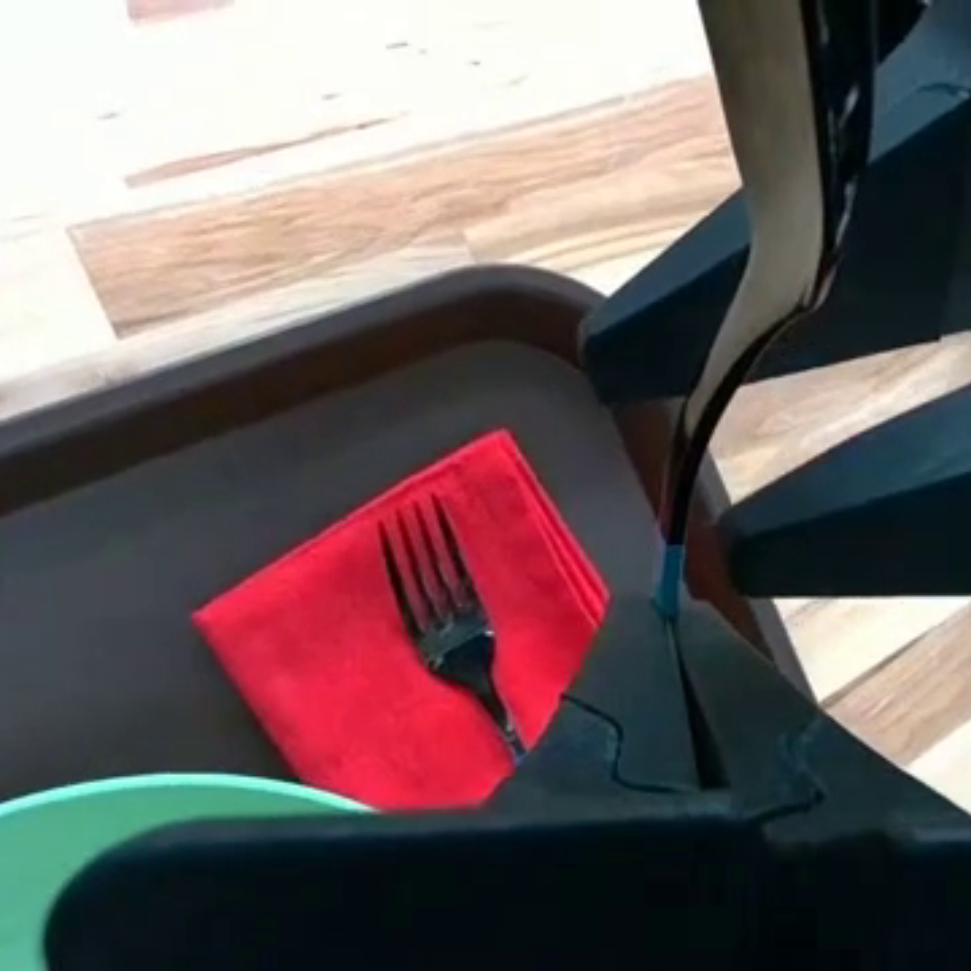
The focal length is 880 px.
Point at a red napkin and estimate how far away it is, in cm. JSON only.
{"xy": [389, 740], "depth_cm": 27.7}
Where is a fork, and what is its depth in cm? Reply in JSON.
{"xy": [443, 608], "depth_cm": 28.7}
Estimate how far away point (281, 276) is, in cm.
28.7
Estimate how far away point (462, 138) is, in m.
0.32
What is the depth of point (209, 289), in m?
0.28
